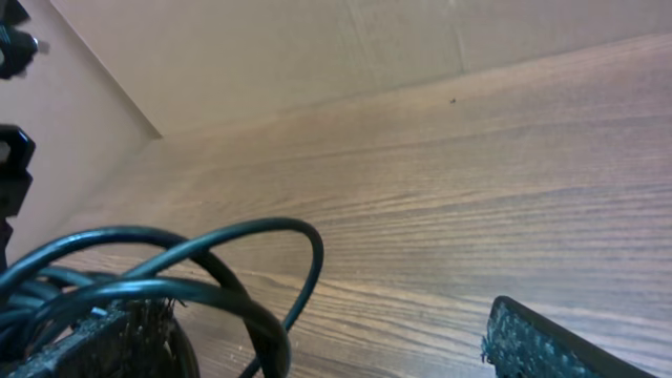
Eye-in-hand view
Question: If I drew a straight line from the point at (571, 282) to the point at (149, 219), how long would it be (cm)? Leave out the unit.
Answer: 64.0

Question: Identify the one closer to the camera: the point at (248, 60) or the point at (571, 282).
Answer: point at (571, 282)

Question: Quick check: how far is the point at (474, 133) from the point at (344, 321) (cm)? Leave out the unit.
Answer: 27.0

